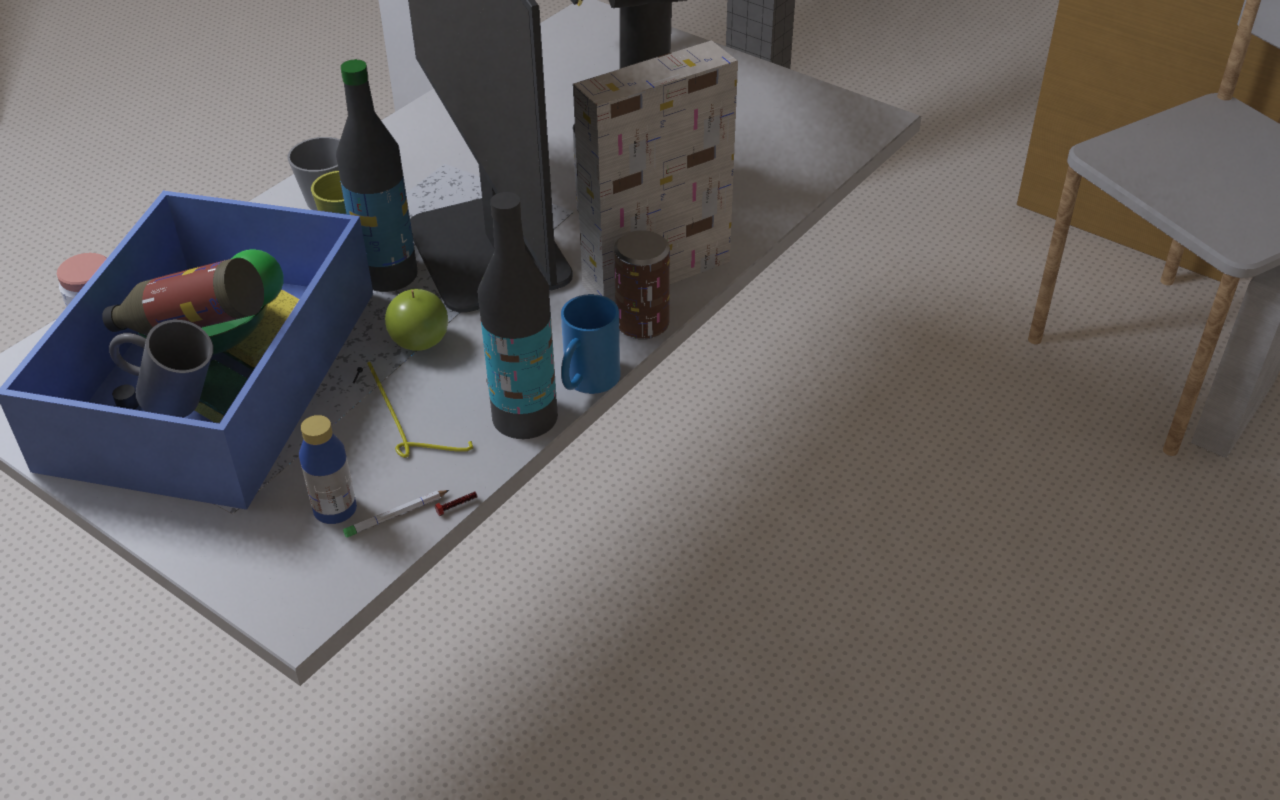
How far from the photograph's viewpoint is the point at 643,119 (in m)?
1.608

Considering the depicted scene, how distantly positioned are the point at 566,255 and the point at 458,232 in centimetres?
14.9

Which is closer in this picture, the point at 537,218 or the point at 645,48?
the point at 537,218

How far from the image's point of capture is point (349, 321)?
5.653 ft

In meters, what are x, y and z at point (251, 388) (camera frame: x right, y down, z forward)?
(-0.410, -0.012, 1.485)

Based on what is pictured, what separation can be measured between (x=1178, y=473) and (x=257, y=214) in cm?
178.6

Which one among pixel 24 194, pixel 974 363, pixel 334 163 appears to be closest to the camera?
pixel 334 163

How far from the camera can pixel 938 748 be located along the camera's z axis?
2218 mm

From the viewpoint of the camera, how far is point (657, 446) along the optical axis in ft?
8.911

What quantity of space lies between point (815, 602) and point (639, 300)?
0.945 meters

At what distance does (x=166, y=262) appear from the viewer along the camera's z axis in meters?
1.768

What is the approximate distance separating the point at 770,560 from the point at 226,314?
1248 mm

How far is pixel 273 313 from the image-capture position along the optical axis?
1715 mm

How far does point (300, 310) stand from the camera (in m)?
1.577

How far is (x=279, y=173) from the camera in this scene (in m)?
3.413

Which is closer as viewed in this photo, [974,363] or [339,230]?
[339,230]

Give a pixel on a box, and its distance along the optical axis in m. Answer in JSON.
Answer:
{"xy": [657, 160], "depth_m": 1.657}

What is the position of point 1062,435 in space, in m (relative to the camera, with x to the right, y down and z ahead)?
(0.820, 0.069, 2.727)
